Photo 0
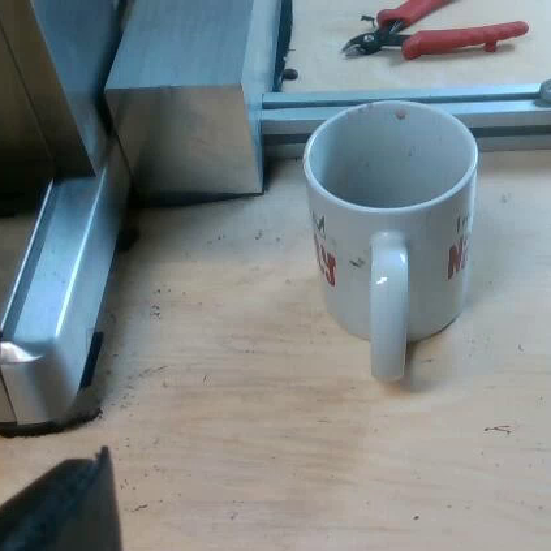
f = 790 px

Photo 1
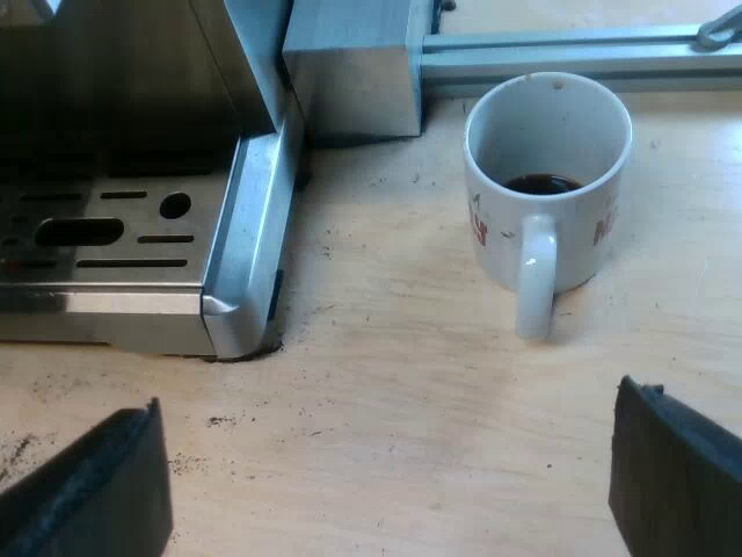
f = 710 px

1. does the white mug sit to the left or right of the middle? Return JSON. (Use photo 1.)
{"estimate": "right"}
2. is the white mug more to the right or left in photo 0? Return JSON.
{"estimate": "right"}
